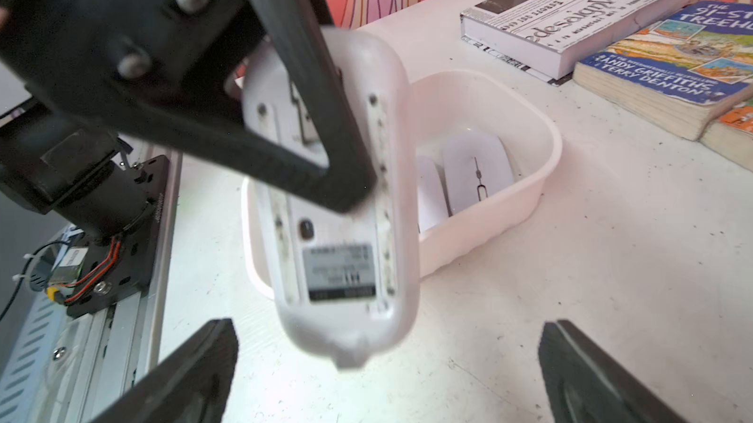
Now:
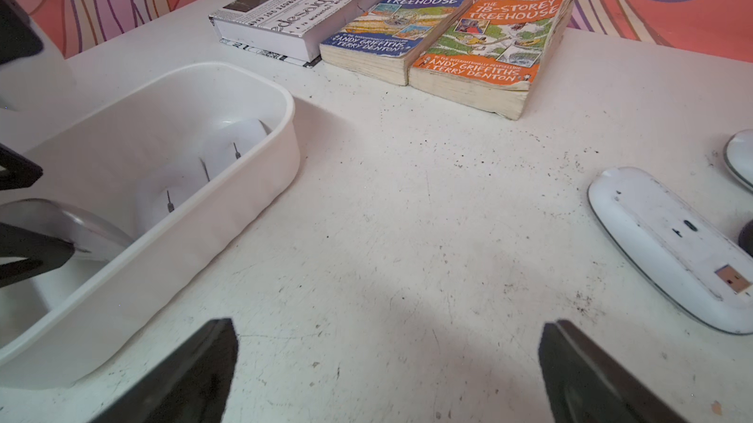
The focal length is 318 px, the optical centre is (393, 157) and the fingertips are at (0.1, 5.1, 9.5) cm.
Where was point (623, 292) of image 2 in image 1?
out of view
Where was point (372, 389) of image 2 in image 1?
out of view
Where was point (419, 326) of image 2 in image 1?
out of view
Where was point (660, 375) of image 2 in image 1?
out of view
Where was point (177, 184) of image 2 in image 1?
[418, 184]
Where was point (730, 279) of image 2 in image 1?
out of view
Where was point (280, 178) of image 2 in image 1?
[519, 214]
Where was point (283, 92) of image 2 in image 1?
[551, 127]
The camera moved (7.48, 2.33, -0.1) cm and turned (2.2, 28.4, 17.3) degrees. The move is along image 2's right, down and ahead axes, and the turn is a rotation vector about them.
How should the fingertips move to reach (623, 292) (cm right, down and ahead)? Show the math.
Match in image 1: out of view, so can't triangulate
Depth by eye ≈ 20.8 cm
Right of the camera ≈ 15.1 cm
Down from the camera ≈ 8.2 cm
Offset = (right, down, depth) - fingertips = (15.1, 8.2, 20.8) - (0.1, 5.1, 9.5) = (15.0, 3.1, 11.3) cm
Between the fingers? no
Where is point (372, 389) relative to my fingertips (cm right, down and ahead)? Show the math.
Match in image 1: out of view, so can't triangulate
Depth by eye ≈ 18.3 cm
Right of the camera ≈ -1.2 cm
Down from the camera ≈ 12.5 cm
Offset = (right, down, depth) - fingertips = (-1.2, 12.5, 18.3) - (0.1, 5.1, 9.5) = (-1.3, 7.4, 8.8) cm
Between the fingers? no
